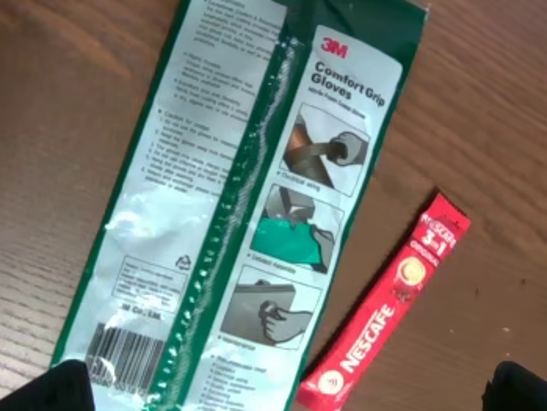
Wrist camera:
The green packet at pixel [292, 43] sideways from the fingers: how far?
0.4 cm to the right.
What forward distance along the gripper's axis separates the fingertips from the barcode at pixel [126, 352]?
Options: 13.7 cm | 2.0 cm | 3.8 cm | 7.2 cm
13.7 cm
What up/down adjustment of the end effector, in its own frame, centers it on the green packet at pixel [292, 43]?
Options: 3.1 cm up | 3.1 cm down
3.1 cm up
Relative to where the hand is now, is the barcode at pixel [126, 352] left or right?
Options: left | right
left
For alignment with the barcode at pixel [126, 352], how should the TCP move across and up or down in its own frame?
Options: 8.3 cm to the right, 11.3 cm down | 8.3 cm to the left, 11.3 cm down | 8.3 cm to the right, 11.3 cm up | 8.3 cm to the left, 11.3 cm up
8.3 cm to the left, 11.3 cm down
